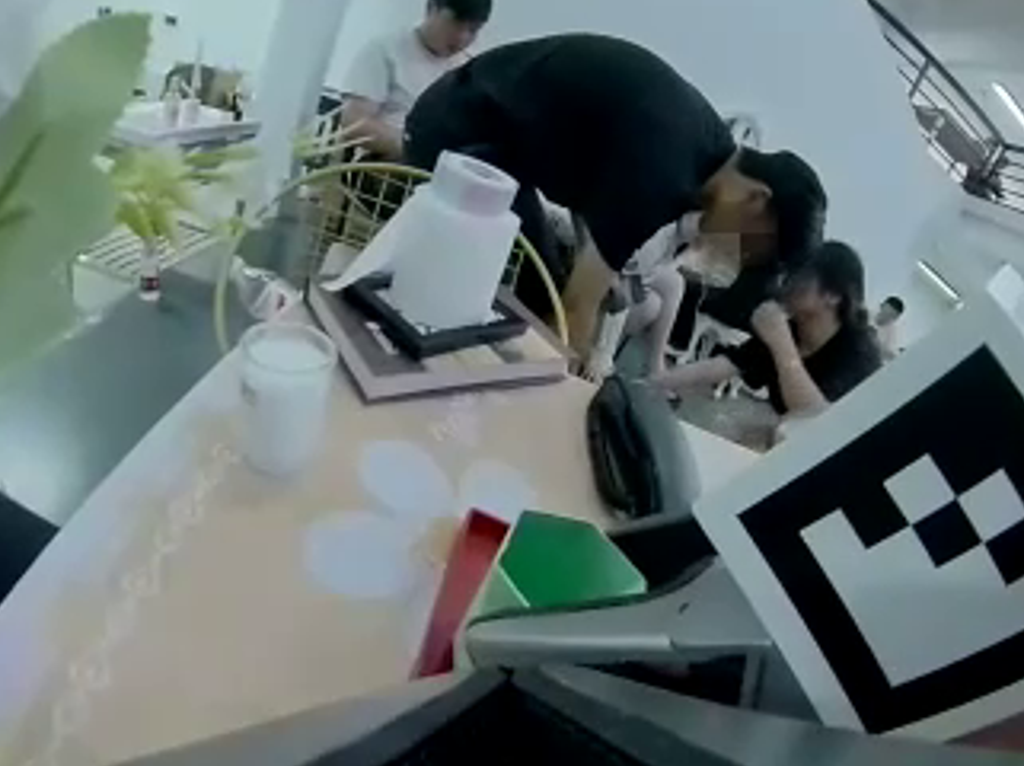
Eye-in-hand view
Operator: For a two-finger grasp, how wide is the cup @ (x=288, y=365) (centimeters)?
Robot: Probably around 4.6 centimeters.
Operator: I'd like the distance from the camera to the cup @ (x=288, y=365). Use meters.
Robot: Somewhere near 0.250 meters.
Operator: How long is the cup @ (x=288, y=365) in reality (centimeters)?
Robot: 9.0 centimeters or so.
